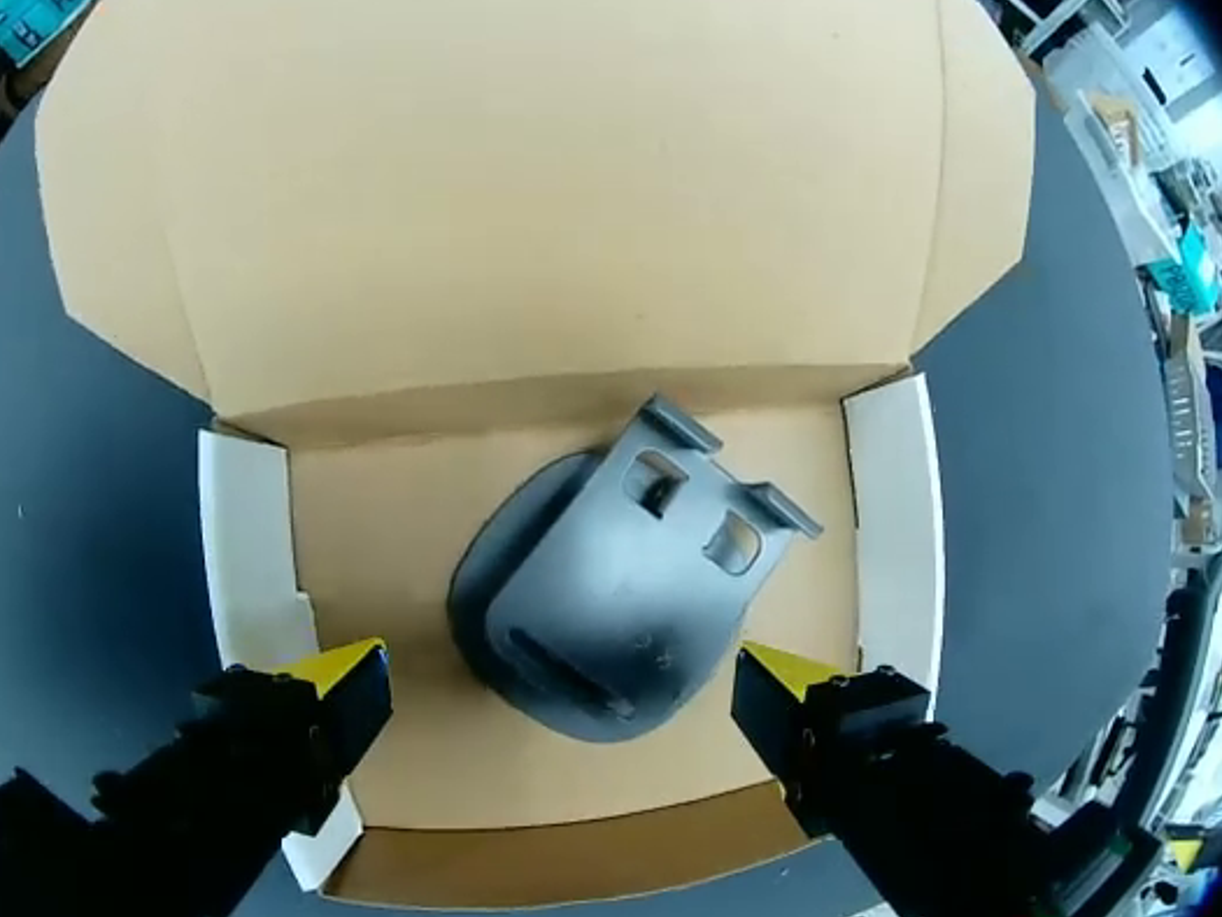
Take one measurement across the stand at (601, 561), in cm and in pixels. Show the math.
Physical span ≈ 7.5 cm
Endpoints: (516, 491), (721, 659)
Span in the image = sqrt((721 - 516)^2 + (659 - 491)^2) = 265 px
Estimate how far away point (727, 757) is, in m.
0.138
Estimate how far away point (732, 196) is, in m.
0.081
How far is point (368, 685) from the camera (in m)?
0.092
